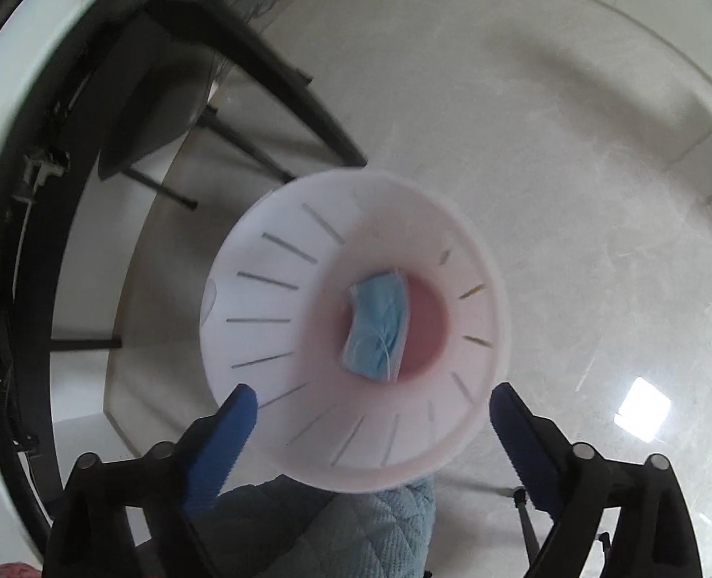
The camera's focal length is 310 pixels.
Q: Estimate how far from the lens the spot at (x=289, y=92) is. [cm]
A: Approx. 44.3 cm.
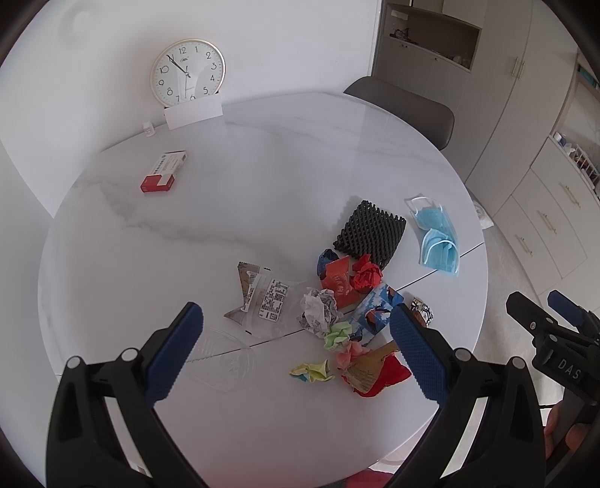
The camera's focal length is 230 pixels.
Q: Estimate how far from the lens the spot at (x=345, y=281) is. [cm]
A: Approx. 30.7 cm.
